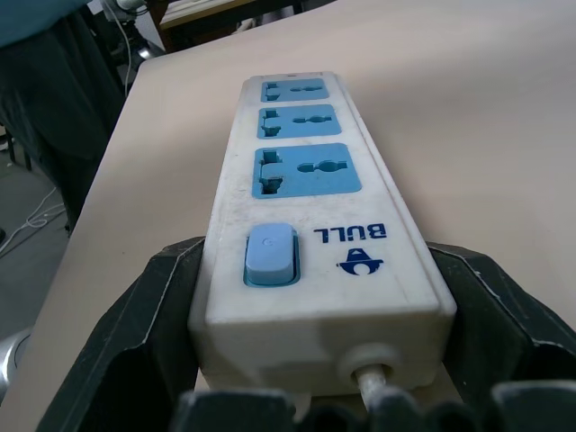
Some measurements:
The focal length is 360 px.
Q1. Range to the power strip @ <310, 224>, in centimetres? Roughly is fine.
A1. 9 centimetres

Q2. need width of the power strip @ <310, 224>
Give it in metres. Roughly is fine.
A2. 0.05 metres

